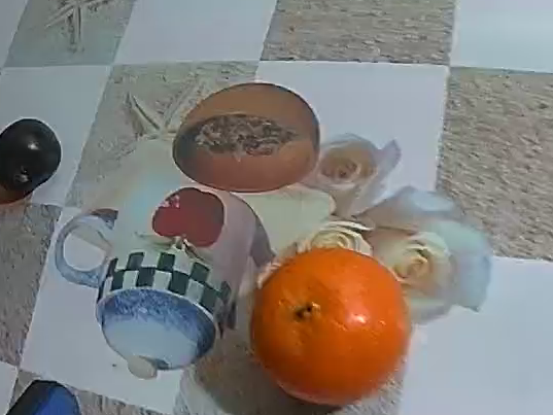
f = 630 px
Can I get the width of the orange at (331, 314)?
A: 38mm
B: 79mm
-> A
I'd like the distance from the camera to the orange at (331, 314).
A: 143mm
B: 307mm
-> A
